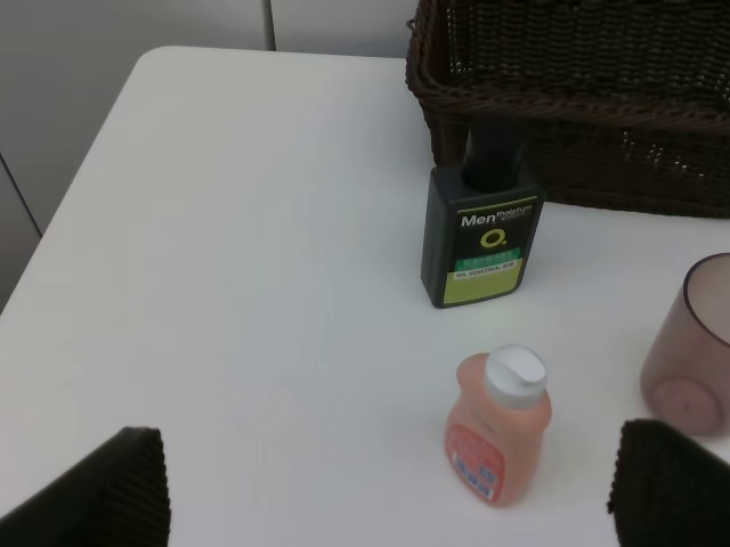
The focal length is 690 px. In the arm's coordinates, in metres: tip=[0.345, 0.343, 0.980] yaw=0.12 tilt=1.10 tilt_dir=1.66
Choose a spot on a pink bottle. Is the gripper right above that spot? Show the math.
Pink bottle: pixel (499, 429)
Where the gripper would land: below the image
Error right in the image: about 0.072 m
Error up in the image: about 0.104 m
Image right, in the arm's axes = (cos(yaw), sin(yaw)) = (cos(0.12), sin(0.12)) = (0.993, 0.120)
Image up, in the arm's axes = (-sin(yaw), cos(yaw)) = (-0.120, 0.993)
Move = error right * image right + error up * image up = 0.072 * (0.993, 0.120) + 0.104 * (-0.120, 0.993) = (0.059, 0.112) m
Goal = tip + move = (0.345, 0.343) + (0.059, 0.112) = (0.404, 0.455) m
Distance to move = sqrt(0.059^2 + 0.112^2) = 0.127 m
Lined up (within 0.02 m)? 0.127 >= 0.02, so no
